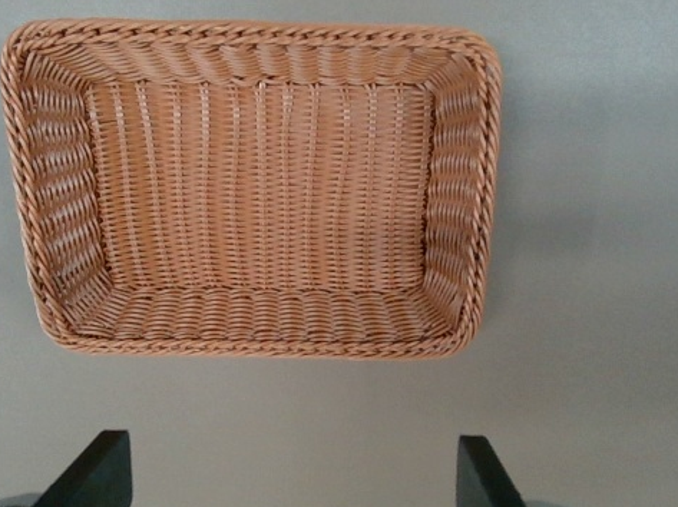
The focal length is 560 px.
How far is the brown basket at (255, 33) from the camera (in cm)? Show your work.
Real size ≈ 34.4 cm
Edge pixels: (15, 183), (494, 193)
Size in pixels = √((494 - 15)² + (193 - 183)²) = 479 px
Distance from the camera = focal length · real size / size in pixels = 560 · 34.4 / 479 = 40.2 cm
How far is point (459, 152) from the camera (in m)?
0.420
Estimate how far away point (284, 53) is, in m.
0.390
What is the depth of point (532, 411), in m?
0.528
